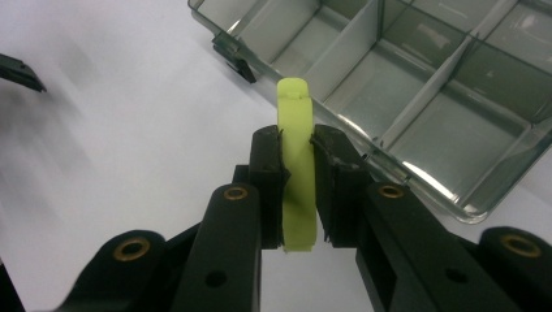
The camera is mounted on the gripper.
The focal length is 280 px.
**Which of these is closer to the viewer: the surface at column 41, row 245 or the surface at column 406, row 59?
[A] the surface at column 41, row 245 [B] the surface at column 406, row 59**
[B] the surface at column 406, row 59

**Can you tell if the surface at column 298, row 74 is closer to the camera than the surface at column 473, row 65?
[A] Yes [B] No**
[B] No

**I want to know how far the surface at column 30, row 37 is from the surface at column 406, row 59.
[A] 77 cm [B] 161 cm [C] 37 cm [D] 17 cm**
[C] 37 cm

